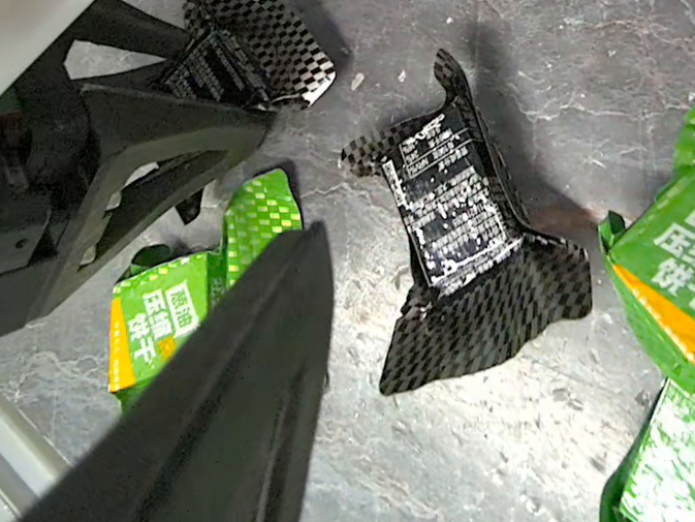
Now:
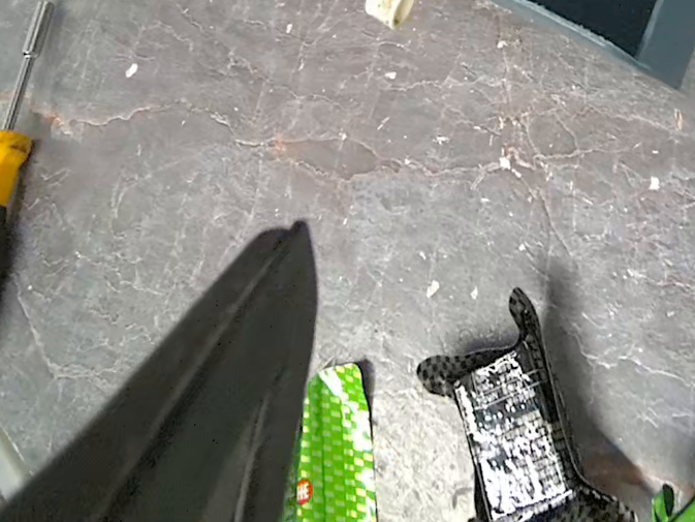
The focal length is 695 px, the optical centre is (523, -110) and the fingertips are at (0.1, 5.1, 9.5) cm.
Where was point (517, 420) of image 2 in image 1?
[450, 181]
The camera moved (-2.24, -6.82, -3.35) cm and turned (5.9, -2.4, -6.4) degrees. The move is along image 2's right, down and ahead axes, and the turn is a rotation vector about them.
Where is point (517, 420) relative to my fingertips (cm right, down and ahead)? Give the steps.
In image 1: (450, 181)
Lens distortion: small, but non-square pixels can throw off triangulation
Depth by eye ~ 24.3 cm
Right of the camera ~ -0.2 cm
Down from the camera ~ 17.3 cm
Offset = (right, down, depth) - fingertips = (-0.2, 17.3, 24.3) - (0.1, 5.1, 9.5) = (-0.3, 12.2, 14.8) cm
Between the fingers? no
